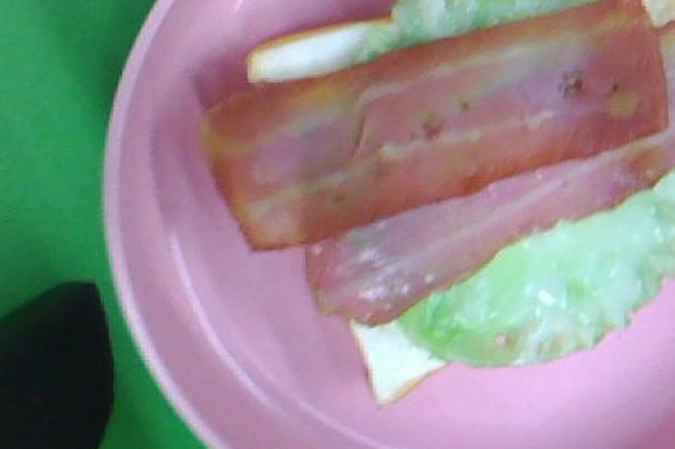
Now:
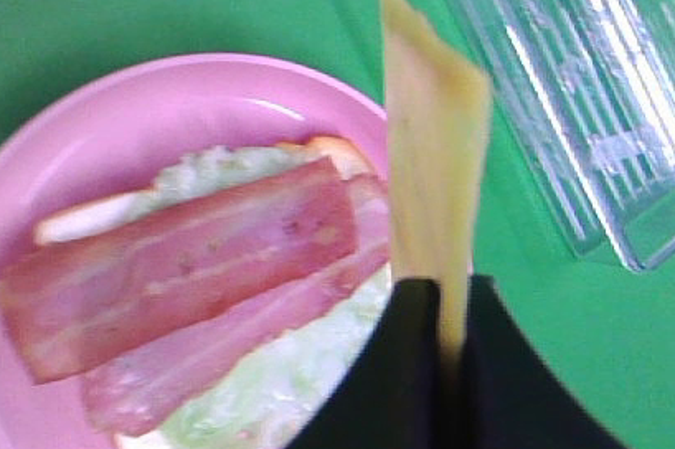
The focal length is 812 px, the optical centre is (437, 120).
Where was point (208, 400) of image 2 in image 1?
[458, 294]
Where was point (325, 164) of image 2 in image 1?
[629, 1]
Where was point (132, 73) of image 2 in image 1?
out of view
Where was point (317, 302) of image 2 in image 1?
[605, 191]
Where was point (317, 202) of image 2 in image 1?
[613, 55]
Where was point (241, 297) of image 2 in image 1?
[501, 174]
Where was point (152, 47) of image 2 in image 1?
out of view
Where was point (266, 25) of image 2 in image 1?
out of view
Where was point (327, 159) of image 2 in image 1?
out of view
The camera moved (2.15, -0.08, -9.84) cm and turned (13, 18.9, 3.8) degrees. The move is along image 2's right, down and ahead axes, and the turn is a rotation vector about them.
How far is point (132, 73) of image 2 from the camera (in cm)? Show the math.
In image 1: out of view, so can't triangulate
Depth by eye ≈ 31.1 cm
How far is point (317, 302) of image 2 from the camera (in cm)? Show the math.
In image 1: (605, 191)
Lens distortion: small
Corrected for the turn = (605, 191) rotated by (-13, -18.9, -3.8) degrees = (346, 380)
Shift in y = 380 − 302 = 78 px
Pixels from centre = 380 − 120 = 260 px
Depth = (focal length × move down − pixels from centre × move ahead) ÷ shift = (812 × (-0.08) − 260 × (-9.84)) ÷ 78 = (-64.96 − (-2558.4)) ÷ 78 = 2493.44 ÷ 78 = 32.0 cm
